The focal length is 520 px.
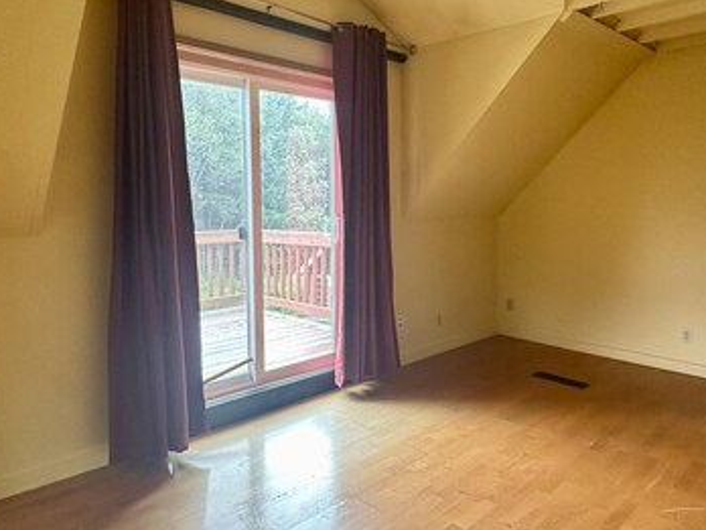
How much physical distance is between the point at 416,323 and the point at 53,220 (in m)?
2.56

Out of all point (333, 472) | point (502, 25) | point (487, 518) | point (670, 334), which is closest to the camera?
point (487, 518)

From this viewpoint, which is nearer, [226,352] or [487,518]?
[487,518]

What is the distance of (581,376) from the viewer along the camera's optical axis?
3652 mm

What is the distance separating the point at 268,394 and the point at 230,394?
239 millimetres

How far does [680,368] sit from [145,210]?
365cm

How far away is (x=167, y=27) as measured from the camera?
2.31 m

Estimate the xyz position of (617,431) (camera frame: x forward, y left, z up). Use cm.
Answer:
(281, -142, -89)

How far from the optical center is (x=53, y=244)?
2347mm

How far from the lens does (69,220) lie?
7.78ft

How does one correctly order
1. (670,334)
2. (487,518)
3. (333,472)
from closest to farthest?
1. (487,518)
2. (333,472)
3. (670,334)

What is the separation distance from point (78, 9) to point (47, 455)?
1.90 meters

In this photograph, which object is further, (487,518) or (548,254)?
(548,254)

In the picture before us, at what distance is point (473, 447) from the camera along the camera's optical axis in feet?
8.73

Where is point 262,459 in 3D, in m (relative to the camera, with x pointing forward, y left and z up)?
(2.59, 0.43, -0.94)

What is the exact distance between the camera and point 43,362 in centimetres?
237

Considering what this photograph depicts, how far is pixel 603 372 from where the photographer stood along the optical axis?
3724 mm

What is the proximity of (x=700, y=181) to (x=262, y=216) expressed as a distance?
2.93 m

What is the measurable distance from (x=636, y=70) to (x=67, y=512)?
168 inches

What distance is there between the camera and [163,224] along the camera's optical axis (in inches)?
93.8

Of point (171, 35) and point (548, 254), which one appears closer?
point (171, 35)

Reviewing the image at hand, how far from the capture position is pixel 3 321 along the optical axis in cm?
226

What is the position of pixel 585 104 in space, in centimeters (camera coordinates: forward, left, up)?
(376, -171, 118)
